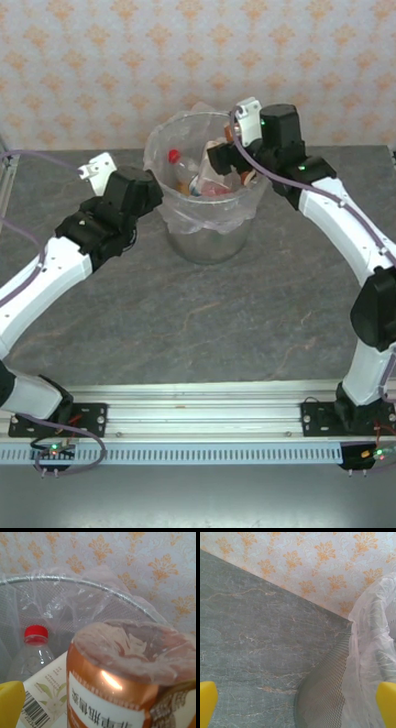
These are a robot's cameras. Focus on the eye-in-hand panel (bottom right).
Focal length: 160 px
Determine the lateral and vertical displacement of the end effector required to align it with the bag liner at column 374, row 634 in the gripper's own frame.
[A] 6.2cm to the right and 1.4cm up
[B] 6.2cm to the left and 1.4cm up
A
If we only count the gripper's forward direction, how far is the bag liner at column 374, row 634 from the fingertips?
[A] 9.8cm
[B] 21.1cm
[C] 2.1cm
[D] 4.5cm
D
